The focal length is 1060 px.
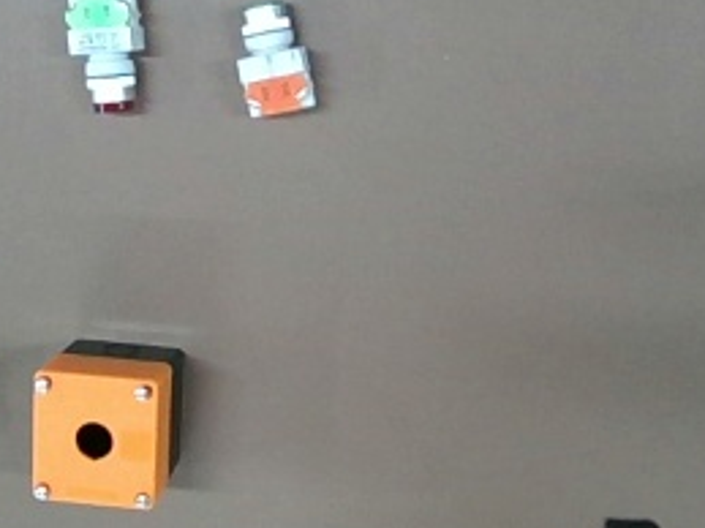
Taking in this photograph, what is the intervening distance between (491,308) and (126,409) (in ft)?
0.717

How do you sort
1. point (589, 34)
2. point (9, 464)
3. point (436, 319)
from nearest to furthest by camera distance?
point (589, 34)
point (436, 319)
point (9, 464)

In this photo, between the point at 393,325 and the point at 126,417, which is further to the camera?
the point at 393,325

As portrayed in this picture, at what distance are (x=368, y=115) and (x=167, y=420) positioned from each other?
21.4 centimetres

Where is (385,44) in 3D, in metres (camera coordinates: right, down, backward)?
(0.019, -0.127, -0.604)

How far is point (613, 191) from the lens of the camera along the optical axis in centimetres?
61.2

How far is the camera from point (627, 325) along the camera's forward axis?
629 millimetres

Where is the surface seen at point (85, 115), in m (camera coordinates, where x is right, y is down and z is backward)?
(-0.159, -0.089, -0.626)

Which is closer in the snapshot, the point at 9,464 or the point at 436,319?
the point at 436,319

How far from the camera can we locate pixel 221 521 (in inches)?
26.62

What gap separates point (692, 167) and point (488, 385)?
176mm

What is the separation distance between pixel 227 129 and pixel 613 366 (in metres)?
0.270

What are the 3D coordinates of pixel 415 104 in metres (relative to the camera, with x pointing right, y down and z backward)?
(0.037, -0.093, -0.610)

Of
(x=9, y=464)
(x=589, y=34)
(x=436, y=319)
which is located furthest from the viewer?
(x=9, y=464)

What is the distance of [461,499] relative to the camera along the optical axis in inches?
26.02

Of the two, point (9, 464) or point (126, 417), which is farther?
point (9, 464)

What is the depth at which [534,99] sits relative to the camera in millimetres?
604

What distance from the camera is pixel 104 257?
2.115 feet

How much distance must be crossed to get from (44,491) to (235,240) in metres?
0.179

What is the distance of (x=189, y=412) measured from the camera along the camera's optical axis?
66.2cm

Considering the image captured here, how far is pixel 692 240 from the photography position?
61.5 cm

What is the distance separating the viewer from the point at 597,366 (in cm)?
63.6

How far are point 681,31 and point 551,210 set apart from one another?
126 millimetres
